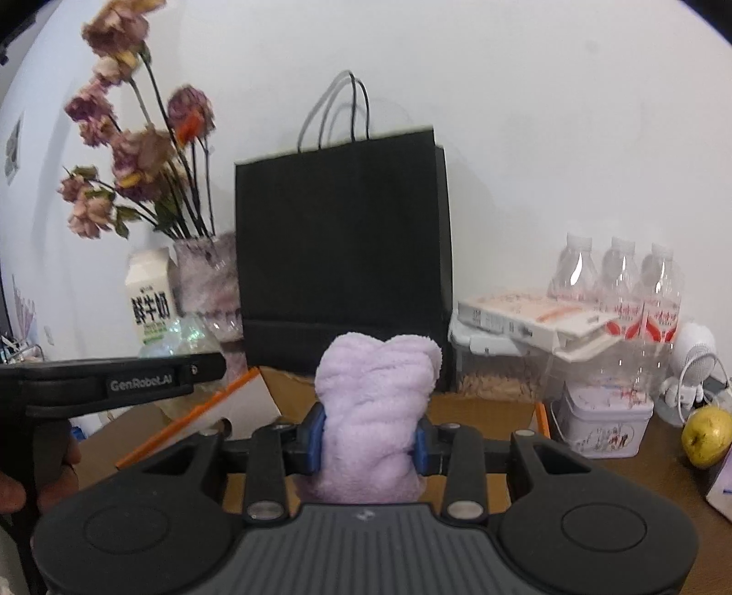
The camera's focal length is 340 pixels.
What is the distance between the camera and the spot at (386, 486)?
Roughly 9.8 cm from the viewpoint.
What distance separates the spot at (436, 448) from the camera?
Roughly 9.6 cm.
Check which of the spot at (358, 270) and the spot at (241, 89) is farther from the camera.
The spot at (241, 89) is deeper.
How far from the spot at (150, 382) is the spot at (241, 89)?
Just about 52.6 cm.
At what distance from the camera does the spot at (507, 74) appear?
31.0 cm, roughly.
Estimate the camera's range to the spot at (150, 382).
12.2 cm from the camera.
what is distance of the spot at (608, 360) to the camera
Looks like 33.6 cm.
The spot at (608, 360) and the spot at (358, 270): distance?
Estimated: 31.7 cm.
